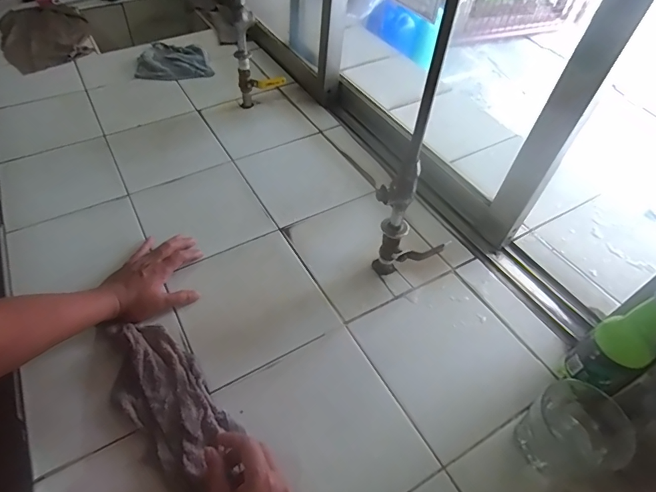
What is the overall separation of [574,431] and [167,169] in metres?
0.739

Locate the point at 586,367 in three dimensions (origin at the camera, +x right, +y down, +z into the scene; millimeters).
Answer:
(301, 142, 528)

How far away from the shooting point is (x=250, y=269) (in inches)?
25.62

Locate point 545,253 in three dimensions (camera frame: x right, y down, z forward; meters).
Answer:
(0.355, 0.011, 0.724)

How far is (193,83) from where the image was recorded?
975 millimetres

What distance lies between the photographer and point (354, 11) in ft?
7.047

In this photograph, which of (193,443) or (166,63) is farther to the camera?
(166,63)

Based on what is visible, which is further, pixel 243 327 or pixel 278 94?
pixel 278 94

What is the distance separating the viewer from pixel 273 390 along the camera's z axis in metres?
0.537

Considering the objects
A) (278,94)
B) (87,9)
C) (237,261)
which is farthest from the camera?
(87,9)

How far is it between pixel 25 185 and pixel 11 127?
213 mm

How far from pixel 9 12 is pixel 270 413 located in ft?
4.734

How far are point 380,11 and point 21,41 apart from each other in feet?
6.029

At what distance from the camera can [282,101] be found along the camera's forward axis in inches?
37.43

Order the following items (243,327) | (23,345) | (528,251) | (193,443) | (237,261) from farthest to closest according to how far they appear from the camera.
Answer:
(528,251), (237,261), (243,327), (193,443), (23,345)

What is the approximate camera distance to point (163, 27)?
134.0cm

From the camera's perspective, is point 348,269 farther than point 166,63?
No

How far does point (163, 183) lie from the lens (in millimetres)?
759

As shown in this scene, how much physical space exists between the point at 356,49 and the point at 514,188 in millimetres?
644

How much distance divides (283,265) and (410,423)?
27.7 centimetres

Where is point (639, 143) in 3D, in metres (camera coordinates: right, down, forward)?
(0.989, -0.330, 1.408)

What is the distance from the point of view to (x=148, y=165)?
0.799 m

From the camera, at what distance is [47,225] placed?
0.682m
